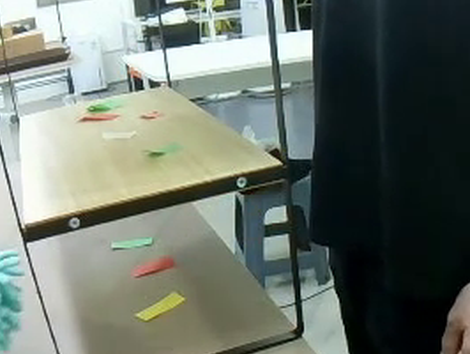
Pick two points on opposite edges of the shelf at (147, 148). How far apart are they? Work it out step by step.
True span ~ 20.2 cm
Opposite edges: (20, 180), (230, 129)
Span in the image = sqrt((230 - 20)**2 + (180 - 129)**2) = 216 px
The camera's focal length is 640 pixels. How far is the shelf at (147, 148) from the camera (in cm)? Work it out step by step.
Distance = focal length * true span / span in the image = 640 * 20.2 / 216 = 59.9 cm
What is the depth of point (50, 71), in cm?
226.7
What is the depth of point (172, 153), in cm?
55.1
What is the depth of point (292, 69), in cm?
203.9
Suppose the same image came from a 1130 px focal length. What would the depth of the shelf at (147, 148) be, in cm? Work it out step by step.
Distance = focal length * true span / span in the image = 1130 * 20.2 / 216 = 105.7 cm
